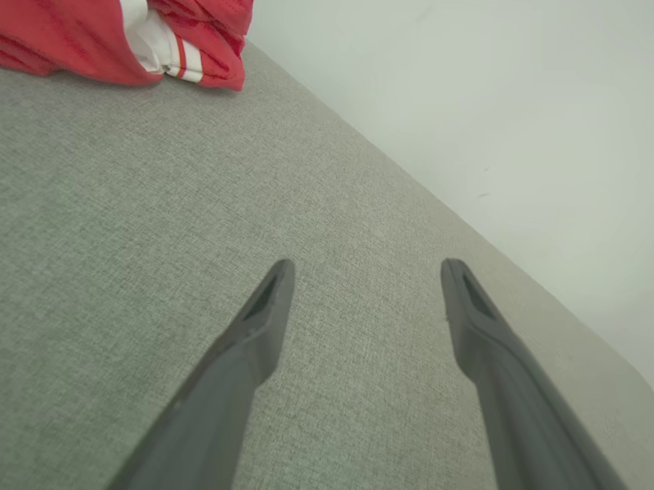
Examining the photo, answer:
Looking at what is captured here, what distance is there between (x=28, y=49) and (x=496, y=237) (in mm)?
658

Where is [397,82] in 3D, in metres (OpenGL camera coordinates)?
(0.107, 0.247, -0.543)

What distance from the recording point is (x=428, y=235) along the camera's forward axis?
0.341m

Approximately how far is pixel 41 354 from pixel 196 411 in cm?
10.7

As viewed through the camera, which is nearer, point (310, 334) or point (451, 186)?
point (310, 334)

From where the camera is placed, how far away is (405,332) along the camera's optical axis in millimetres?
236

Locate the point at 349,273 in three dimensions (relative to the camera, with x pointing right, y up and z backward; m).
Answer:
(0.015, -0.019, -0.239)

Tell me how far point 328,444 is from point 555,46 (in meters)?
0.582

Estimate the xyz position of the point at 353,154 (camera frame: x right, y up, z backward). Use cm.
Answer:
(2.6, 8.9, -35.8)

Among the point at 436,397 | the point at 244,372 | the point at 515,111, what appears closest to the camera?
the point at 244,372

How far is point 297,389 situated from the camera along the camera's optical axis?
0.174m

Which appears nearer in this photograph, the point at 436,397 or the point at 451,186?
the point at 436,397

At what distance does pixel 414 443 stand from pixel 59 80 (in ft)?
0.912

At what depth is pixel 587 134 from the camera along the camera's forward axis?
52.5 cm

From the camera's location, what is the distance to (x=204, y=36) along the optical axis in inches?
9.90

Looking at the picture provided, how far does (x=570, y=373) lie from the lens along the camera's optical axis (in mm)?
346

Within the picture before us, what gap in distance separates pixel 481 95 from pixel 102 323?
0.562 m

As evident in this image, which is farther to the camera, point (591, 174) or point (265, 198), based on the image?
point (591, 174)

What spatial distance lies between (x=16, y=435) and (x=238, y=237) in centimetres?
12.2

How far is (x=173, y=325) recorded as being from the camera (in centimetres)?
16.3

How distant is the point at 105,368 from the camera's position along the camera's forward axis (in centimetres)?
14.1

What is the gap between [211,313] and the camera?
6.86 inches

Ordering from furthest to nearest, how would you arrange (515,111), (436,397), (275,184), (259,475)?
(515,111) → (275,184) → (436,397) → (259,475)
